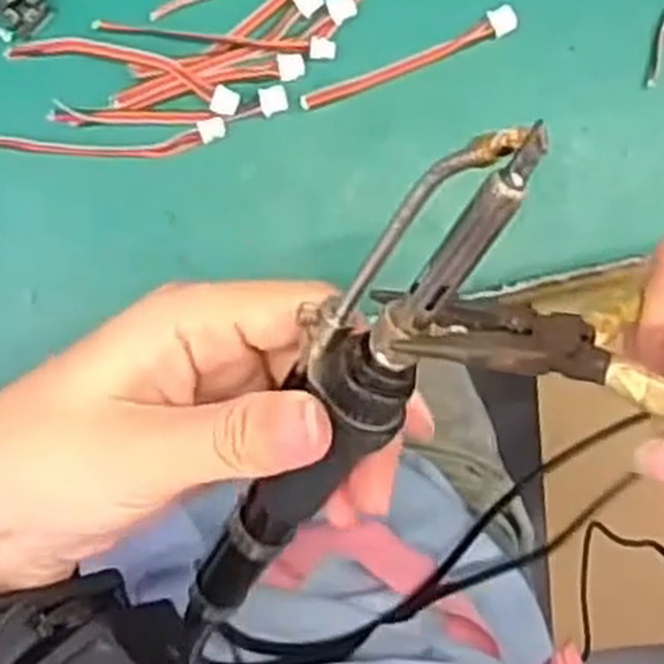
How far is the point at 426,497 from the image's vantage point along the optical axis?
498 mm

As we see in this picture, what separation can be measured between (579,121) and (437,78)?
0.169 ft

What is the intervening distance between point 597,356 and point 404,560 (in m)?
0.254

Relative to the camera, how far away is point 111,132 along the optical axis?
1.081ft

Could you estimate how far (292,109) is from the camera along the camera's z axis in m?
0.334

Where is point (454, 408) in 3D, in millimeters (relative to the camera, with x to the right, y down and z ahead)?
(67, 42, 554)

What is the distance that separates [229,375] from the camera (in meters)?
0.259

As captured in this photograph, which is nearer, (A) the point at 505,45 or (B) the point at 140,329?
(B) the point at 140,329

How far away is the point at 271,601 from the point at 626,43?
252mm

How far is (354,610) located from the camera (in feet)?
1.412

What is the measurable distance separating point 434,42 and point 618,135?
72 mm

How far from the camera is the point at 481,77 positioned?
34.0cm

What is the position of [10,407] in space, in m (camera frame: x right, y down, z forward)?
(-0.082, 0.019, 0.263)

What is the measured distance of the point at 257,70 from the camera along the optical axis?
0.331 m

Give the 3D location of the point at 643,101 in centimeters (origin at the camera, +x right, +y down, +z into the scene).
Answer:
(10.7, -7.9, 34.8)

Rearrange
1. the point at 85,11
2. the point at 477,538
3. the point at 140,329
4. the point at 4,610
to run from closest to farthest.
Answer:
1. the point at 140,329
2. the point at 4,610
3. the point at 85,11
4. the point at 477,538

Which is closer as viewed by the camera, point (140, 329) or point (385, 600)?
point (140, 329)

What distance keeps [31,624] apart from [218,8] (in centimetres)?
19.7

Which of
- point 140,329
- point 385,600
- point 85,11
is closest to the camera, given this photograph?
point 140,329

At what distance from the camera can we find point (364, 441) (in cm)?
23.2

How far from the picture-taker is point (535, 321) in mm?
232

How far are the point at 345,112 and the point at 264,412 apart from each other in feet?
0.454

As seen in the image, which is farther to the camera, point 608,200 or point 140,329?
point 608,200
